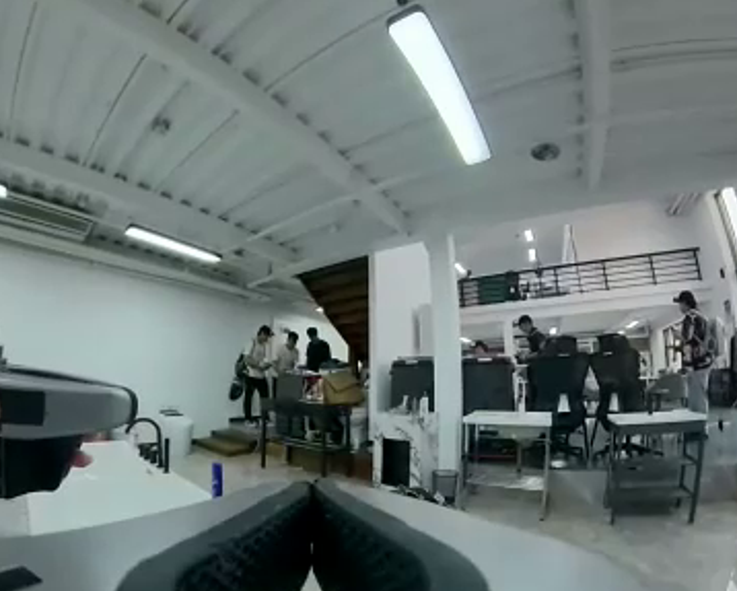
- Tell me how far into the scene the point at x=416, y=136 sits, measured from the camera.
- Somewhere near 251 cm.
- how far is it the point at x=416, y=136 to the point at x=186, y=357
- Roughly 465 cm.
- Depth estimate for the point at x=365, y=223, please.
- That's 393 cm.
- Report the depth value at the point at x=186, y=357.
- 456 cm from the camera.
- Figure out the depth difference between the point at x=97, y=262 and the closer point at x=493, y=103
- It's 142 cm deeper.
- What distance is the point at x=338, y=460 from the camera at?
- It's roughly 356 cm from the lens.
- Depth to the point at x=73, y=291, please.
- It's about 322 cm away.
